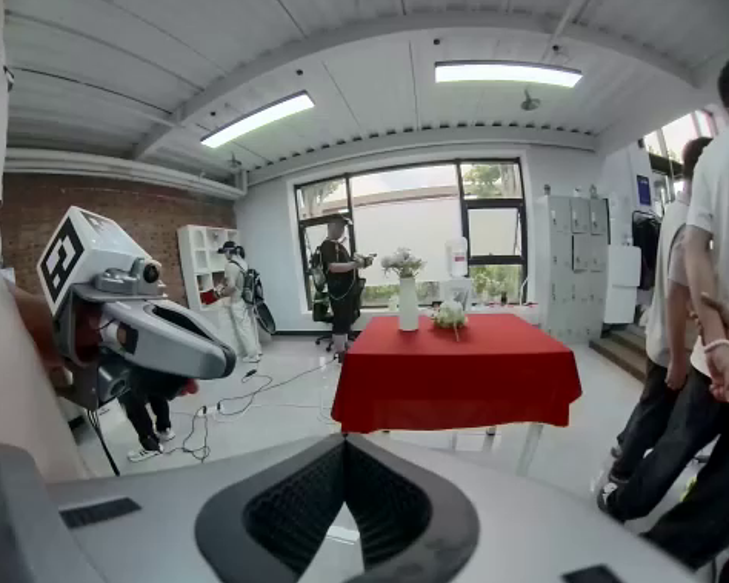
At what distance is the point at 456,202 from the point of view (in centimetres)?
341.1

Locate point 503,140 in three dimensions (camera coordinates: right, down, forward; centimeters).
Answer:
(190.5, -210.3, 274.8)

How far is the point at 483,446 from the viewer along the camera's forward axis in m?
1.30

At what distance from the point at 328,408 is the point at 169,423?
4.399 ft

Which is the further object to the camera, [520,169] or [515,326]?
[520,169]

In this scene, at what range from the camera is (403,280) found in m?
1.05

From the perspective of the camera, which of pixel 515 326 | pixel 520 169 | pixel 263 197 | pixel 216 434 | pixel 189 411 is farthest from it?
pixel 263 197

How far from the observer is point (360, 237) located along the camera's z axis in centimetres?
381.2

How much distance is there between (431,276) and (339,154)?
231.7 centimetres

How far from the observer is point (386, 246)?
375.2cm

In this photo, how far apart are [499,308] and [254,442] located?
3.18 metres

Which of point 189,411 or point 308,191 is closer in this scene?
point 189,411

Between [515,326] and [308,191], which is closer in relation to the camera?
[515,326]

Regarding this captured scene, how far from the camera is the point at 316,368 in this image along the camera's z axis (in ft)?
8.41

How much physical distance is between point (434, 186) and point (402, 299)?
305.7 centimetres

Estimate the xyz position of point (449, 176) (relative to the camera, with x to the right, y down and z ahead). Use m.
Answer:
(1.306, -1.781, 3.380)

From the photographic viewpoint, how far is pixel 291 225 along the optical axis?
12.234 ft

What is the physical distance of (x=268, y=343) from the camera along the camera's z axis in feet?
11.70

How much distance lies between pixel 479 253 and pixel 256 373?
11.709 feet

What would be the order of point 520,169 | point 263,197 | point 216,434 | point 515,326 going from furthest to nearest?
point 263,197 → point 520,169 → point 216,434 → point 515,326

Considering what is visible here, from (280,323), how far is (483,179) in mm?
4090

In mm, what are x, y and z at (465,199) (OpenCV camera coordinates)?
(1499, -1396, 3317)

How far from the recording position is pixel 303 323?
3.91m
